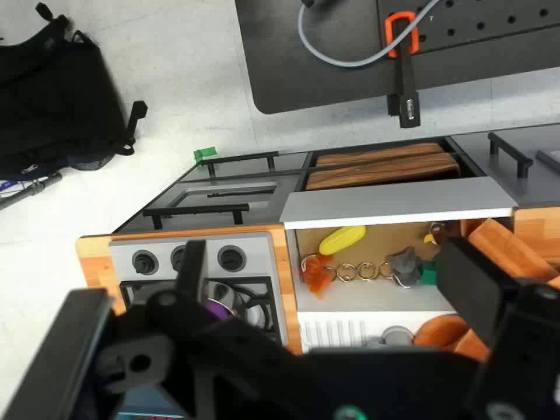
- what is distance of point (x=161, y=173) to the camera
a: 139 centimeters
b: 299 centimeters
- a
- Can you tell me which is farther away, point (x=109, y=149) or point (x=320, y=290)?
a: point (x=320, y=290)
b: point (x=109, y=149)
- b
- How far off is point (x=401, y=198) from whoever took this picture?
a: 73 centimeters
b: 123 centimeters
- a
- Which object has the greater depth, point (x=74, y=169) or point (x=421, y=149)?
a: point (x=74, y=169)
b: point (x=421, y=149)
- a
- Find the depth of point (x=109, y=67).
a: 77 centimeters
b: 127 centimeters
- b
- What's the spatial distance between point (x=421, y=149) and point (x=401, y=198)?
a: 4 centimeters
b: 17 centimeters
c: 8 centimeters
d: 35 centimeters
- d
